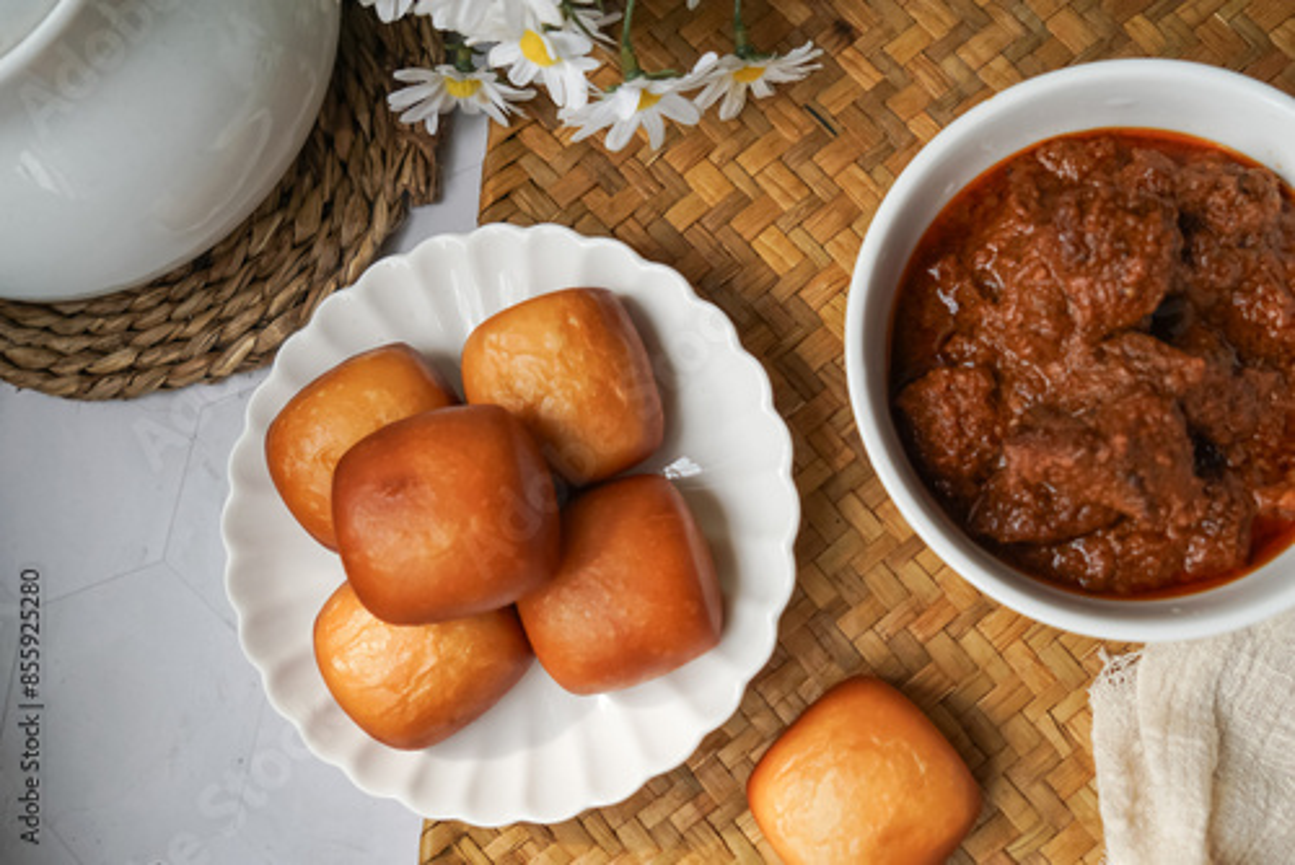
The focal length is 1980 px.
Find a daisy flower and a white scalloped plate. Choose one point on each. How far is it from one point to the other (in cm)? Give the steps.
Daisy flower: pixel (641, 107), depth ≈ 62.3 cm
White scalloped plate: pixel (534, 718), depth ≈ 65.3 cm
Gap in the image plane ≈ 20.0 cm
Depth gap = 65.3 - 62.3 = 3.0 cm
Straight-line distance = sqrt(gap in the image plane^2 + depth gap^2) = sqrt(20.0^2 + 3.0^2) = 20.2 cm
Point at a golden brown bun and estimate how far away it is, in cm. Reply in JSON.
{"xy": [446, 516], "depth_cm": 59.2}
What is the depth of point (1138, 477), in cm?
54.7
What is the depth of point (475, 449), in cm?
59.5
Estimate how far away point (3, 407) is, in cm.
74.0
